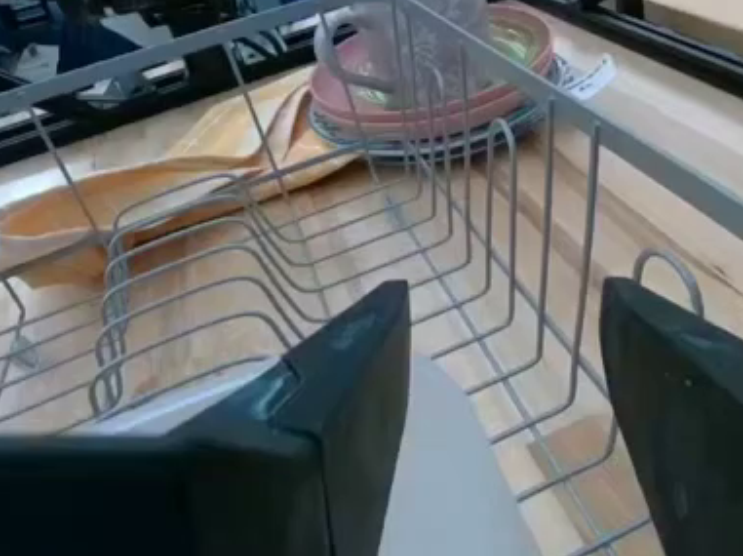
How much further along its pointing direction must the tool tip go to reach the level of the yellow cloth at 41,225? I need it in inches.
10.6 inches
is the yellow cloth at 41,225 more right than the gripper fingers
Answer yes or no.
no
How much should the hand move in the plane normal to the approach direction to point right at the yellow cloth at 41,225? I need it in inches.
left by 10.4 inches, then down by 3.7 inches
